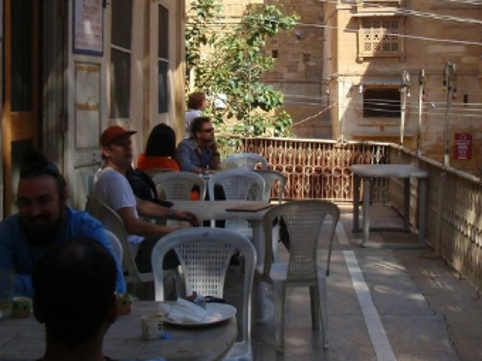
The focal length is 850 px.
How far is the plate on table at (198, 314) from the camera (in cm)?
315.4
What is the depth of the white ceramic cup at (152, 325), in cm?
294.4
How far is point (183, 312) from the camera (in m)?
3.188
